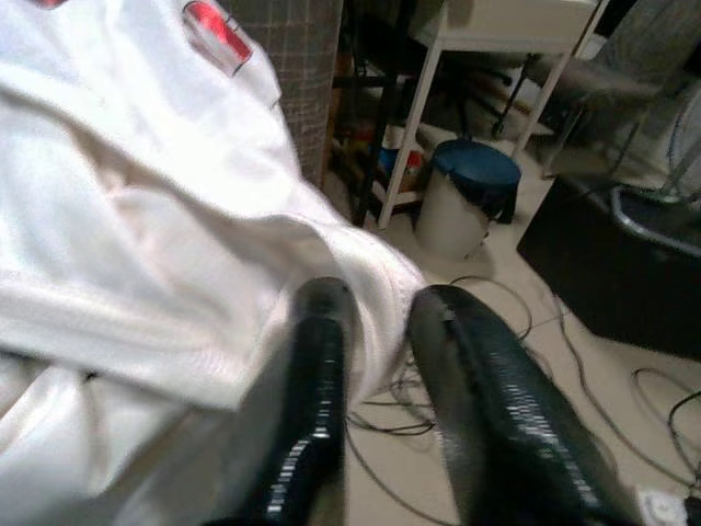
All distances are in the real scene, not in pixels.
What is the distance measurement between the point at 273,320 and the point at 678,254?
1.137 metres

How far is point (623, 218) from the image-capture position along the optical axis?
1.050 meters

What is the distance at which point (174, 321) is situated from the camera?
11.3 cm

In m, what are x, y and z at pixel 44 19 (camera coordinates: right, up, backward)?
(-0.109, 0.085, -0.158)

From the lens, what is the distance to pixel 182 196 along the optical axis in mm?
124

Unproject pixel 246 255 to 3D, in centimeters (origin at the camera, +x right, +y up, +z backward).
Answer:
(-2.9, 0.1, -12.3)

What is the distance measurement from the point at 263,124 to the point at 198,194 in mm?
69

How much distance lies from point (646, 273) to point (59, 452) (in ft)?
3.945

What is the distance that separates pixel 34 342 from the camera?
103 mm

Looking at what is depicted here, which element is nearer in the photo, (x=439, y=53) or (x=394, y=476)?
(x=394, y=476)

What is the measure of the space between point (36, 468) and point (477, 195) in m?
1.147

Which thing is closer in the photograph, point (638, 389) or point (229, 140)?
point (229, 140)

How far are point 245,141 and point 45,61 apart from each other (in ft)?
0.219

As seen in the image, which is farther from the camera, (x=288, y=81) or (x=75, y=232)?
(x=288, y=81)

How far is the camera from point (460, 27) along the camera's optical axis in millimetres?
1037

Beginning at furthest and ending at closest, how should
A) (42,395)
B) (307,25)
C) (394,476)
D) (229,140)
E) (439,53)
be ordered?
(439,53) → (394,476) → (307,25) → (229,140) → (42,395)

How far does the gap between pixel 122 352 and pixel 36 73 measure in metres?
0.094

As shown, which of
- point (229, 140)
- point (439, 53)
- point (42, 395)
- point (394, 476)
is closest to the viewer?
point (42, 395)

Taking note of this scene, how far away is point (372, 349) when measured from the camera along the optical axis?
0.321 feet

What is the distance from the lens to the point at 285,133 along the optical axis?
0.633 feet

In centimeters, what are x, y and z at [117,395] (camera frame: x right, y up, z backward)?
(-5.7, -3.3, -10.8)

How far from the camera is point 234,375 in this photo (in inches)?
4.42

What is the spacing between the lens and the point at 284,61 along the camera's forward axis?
17.14 inches
